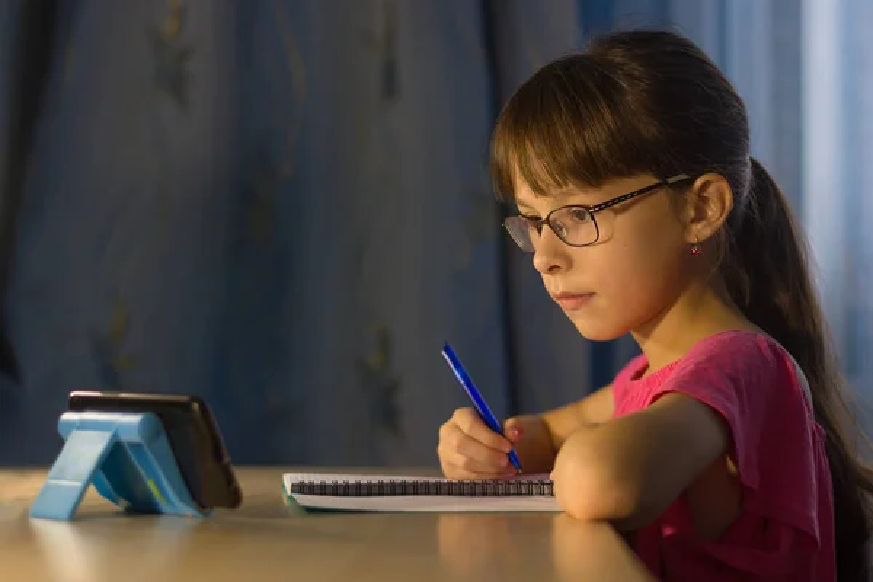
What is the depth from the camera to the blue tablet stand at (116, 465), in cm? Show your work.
Edges: (29, 512), (205, 512)
True size across the line of sight ≈ 13.9 cm
Apparent size = 205 - 29 = 176 px
Focal length ≈ 2120 px
Depth = focal length × true size / apparent size = 2120 × 13.9 / 176 = 167.4 cm
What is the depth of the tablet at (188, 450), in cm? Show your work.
Edges: (76, 391), (233, 508)
True size across the line of sight ≈ 15.5 cm
Apparent size = √((233 - 76)² + (508 - 391)²) = 196 px
Depth = focal length × true size / apparent size = 2120 × 15.5 / 196 = 167.7 cm
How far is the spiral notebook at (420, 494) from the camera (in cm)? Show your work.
Edges: (283, 492), (554, 494)
True size across the line of sight ≈ 22.1 cm
Apparent size = √((554 - 283)² + (494 - 492)²) = 271 px
Depth = focal length × true size / apparent size = 2120 × 22.1 / 271 = 172.9 cm
